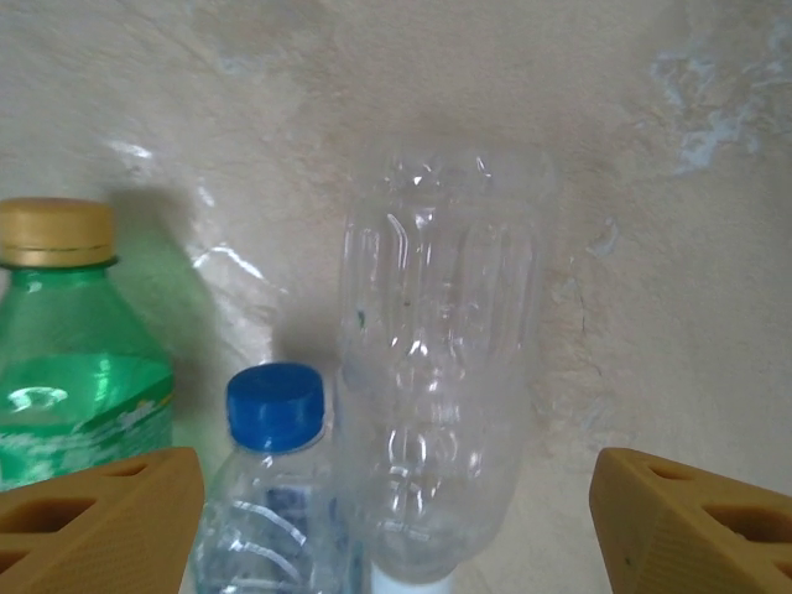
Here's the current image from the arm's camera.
Q1. Compute the offset of the green Sprite bottle from the fingertips (where they meet when closed) in the camera frame, x forward, y left, z up, in centimeters.
A1. [5.2, 9.3, 0.9]

